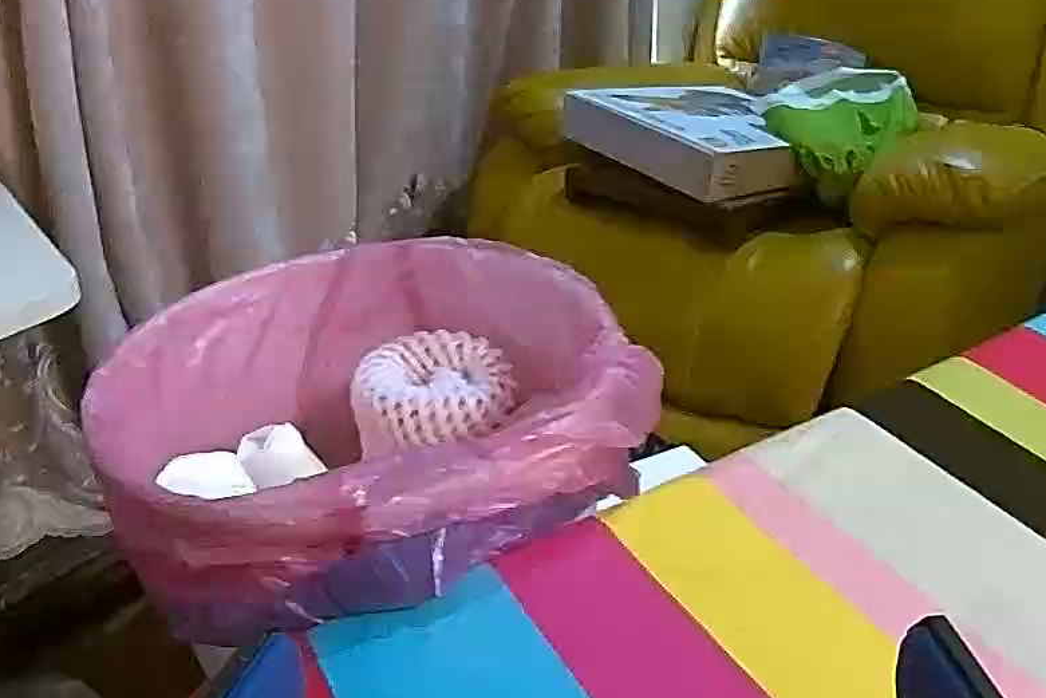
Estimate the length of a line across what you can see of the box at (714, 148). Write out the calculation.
Actual span ≈ 30.6 cm
Opposite edges: (580, 148), (789, 148)
Span in the image = 789 - 580 = 209 px
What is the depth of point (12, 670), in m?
1.003
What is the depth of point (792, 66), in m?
1.331
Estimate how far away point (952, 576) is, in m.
0.263
